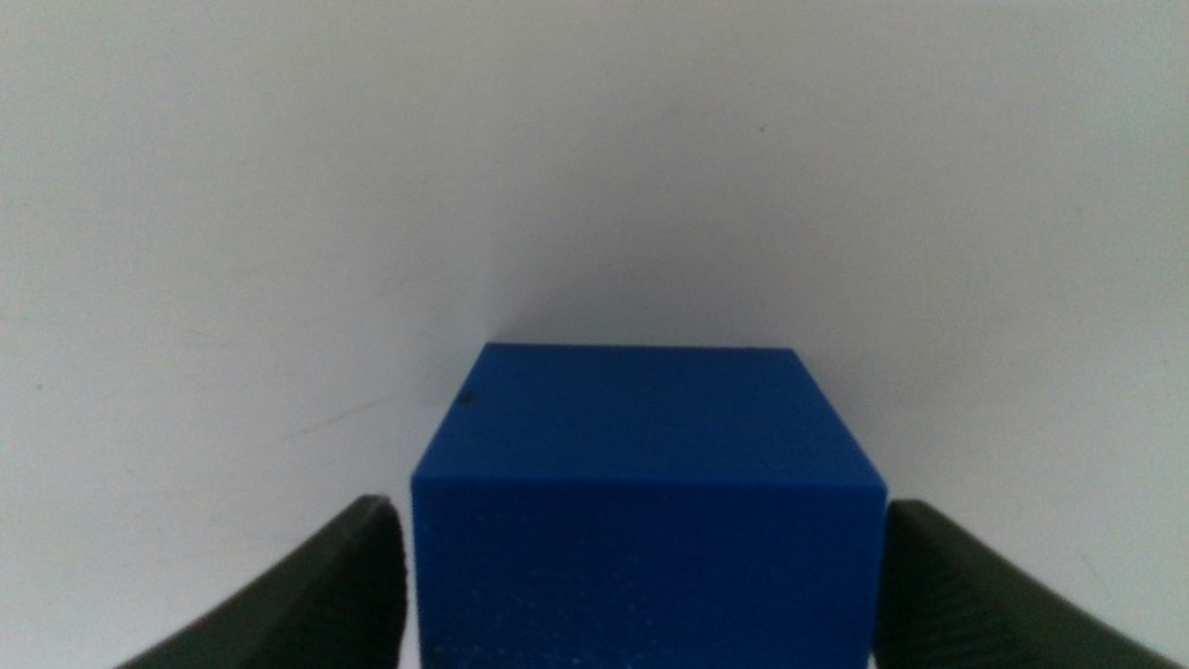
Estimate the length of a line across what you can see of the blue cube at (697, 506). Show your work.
Physical span ≈ 5.4 cm
Opposite edges: (415, 506), (885, 506)
Apparent span = 885 − 415 = 470 px
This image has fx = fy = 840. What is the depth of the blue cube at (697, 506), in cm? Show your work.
Distance from the camera = focal length × physical span ÷ apparent span = 840 × 5.4 ÷ 470 = 9.7 cm
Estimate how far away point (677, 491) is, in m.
0.094
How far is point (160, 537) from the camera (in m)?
0.165
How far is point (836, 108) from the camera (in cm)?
14.2
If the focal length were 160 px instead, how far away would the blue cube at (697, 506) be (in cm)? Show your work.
Distance from the camera = focal length × physical span ÷ apparent span = 160 × 5.4 ÷ 470 = 1.8 cm
